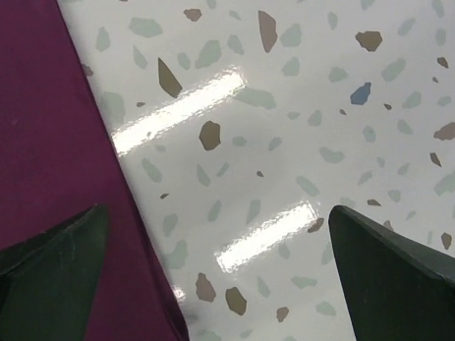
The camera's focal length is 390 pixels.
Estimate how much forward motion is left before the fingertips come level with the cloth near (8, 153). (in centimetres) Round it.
7
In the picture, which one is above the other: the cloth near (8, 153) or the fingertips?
the cloth near (8, 153)
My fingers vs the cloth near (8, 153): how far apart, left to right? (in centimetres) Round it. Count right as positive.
-13
